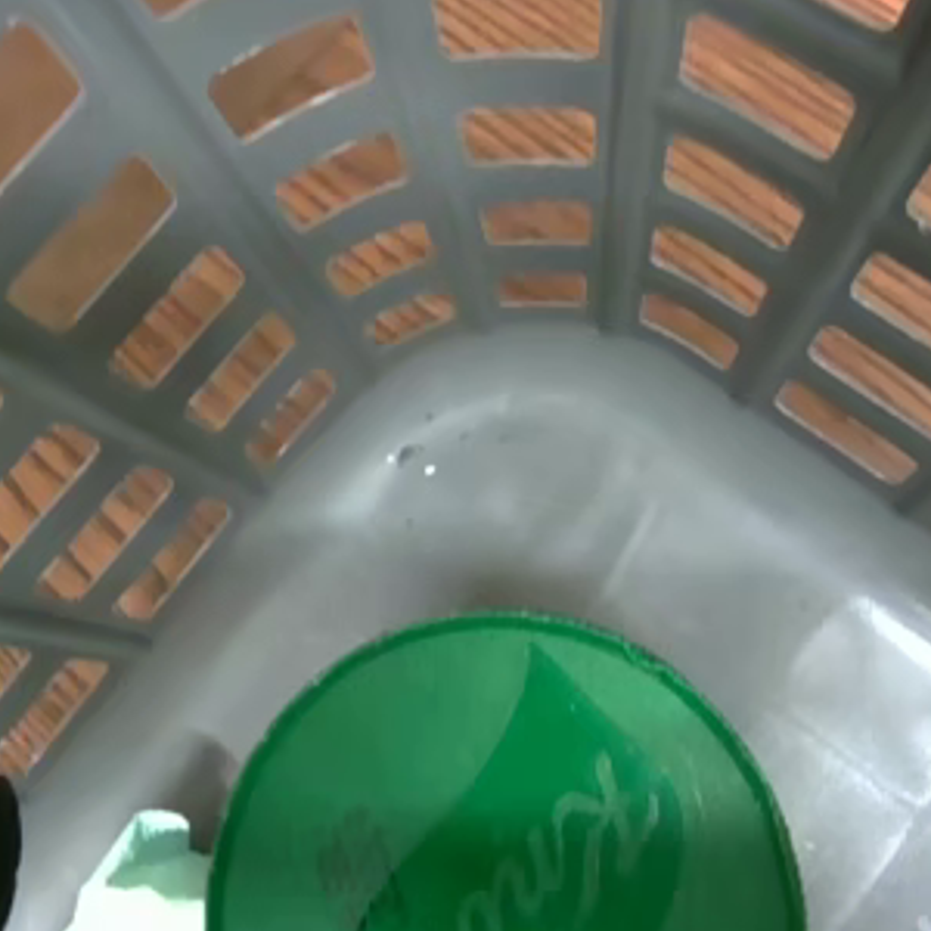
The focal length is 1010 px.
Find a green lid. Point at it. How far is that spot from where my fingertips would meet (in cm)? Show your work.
Where the fingertips would meet: pixel (469, 815), depth ≈ 9.5 cm
Green lid: pixel (507, 845), depth ≈ 11.2 cm
Forward = object depth − fingertip depth = 11.2 − 9.5 = 1.7 cm
Right of the fingertips ≈ 0.4 cm
Down from the fingertips ≈ 0.9 cm
Total distance = √(forward² + right² + down²) = √(1.7² + 0.4² + 0.9²) = 2.0 cm
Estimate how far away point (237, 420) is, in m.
0.17
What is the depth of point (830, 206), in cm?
12.6
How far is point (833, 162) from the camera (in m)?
0.12
